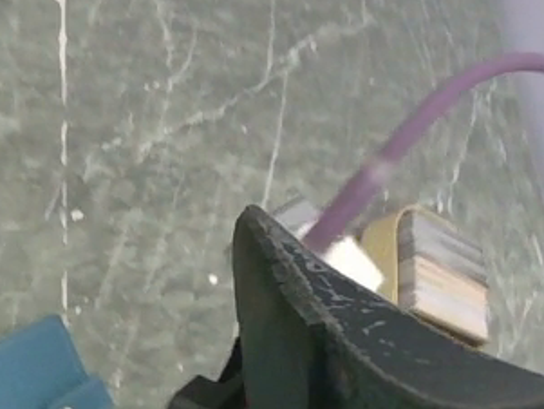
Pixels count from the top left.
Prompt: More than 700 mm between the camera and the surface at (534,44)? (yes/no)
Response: Yes.

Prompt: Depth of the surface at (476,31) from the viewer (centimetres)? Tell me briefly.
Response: The surface at (476,31) is at a depth of 94.2 cm.

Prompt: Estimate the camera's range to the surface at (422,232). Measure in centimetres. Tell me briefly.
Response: Measured from the camera, the surface at (422,232) is 63.3 cm away.

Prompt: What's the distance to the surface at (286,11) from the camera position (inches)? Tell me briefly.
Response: The camera is separated from the surface at (286,11) by 27.8 in.

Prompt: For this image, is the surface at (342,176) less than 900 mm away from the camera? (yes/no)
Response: Yes.

